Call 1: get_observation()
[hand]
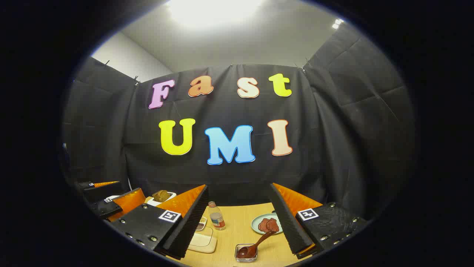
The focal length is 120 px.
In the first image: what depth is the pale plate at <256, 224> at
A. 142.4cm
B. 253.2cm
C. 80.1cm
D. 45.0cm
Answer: D
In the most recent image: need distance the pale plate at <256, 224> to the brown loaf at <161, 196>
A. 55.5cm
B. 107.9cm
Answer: A
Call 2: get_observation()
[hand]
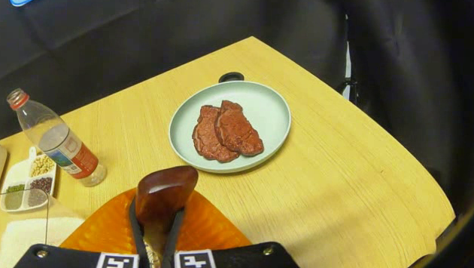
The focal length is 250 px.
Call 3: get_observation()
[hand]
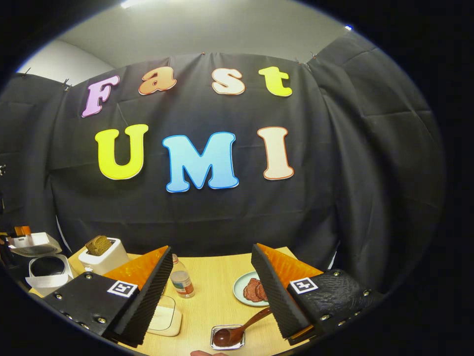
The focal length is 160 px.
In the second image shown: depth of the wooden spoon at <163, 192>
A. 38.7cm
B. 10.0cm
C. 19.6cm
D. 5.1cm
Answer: B
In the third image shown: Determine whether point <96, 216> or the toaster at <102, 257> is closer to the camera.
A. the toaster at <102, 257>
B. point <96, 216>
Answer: A
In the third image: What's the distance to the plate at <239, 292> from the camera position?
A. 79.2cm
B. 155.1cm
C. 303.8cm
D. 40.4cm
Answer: D
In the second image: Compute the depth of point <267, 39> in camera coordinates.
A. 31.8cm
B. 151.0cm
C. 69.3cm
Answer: C
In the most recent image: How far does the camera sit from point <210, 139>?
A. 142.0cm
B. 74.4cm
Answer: B
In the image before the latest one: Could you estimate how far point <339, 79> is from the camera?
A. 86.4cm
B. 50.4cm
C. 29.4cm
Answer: A
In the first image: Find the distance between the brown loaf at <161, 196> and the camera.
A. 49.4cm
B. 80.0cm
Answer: A
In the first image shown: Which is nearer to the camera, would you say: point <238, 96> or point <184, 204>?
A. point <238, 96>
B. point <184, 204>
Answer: B
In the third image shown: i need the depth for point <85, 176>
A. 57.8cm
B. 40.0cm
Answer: A
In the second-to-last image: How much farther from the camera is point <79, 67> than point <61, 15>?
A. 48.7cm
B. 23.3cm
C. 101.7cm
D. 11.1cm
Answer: D
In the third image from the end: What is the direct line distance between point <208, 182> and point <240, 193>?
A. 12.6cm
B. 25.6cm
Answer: B
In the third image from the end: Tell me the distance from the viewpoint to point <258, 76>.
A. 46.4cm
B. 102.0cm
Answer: B
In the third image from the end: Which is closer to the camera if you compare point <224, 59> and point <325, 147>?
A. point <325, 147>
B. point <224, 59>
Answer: A
